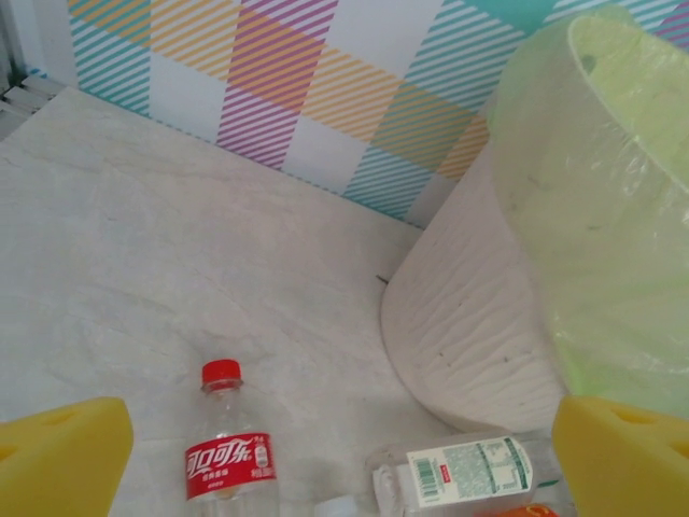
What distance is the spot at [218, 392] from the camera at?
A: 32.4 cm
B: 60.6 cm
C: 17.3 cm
A

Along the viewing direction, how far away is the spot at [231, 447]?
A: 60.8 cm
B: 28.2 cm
B

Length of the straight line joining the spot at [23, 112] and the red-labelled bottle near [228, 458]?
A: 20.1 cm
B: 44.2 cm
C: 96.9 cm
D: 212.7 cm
B

